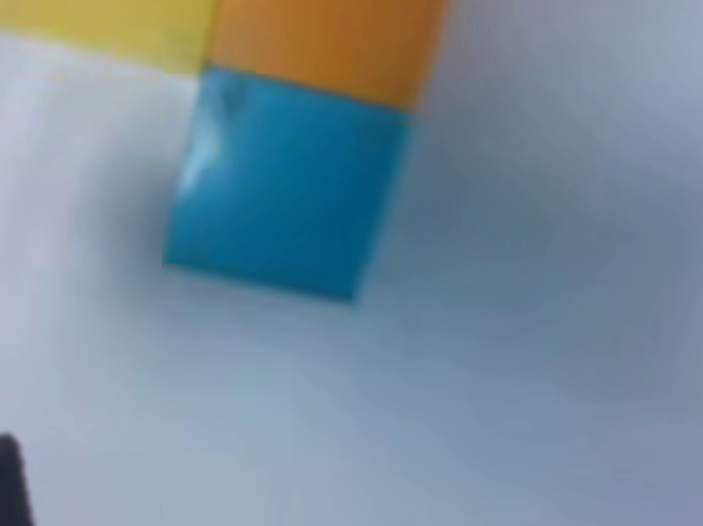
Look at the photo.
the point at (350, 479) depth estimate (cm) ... 24.0
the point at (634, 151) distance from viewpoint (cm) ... 22.6
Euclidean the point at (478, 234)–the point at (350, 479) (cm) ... 7.3
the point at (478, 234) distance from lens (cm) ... 22.9
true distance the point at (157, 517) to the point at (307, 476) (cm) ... 4.0
